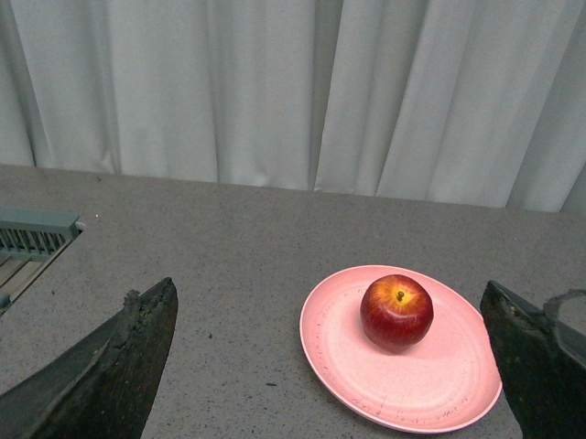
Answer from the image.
- Would you say the salmon-pink plate at pixel (436, 388) sits to the left of the gripper?
A: Yes
B: No
- B
- Determine whether the apple lies to the right or left of the gripper in image coordinates.
A: right
B: left
- A
- Determine whether a 23 centimetres forward translation of the gripper leaves the fingertips short of the point level with the salmon-pink plate at pixel (436, 388).
A: No
B: Yes
- A
- If the apple were slid to the salmon-pink plate at pixel (436, 388), which way would it move in the image, down or up?
A: up
B: down
- B
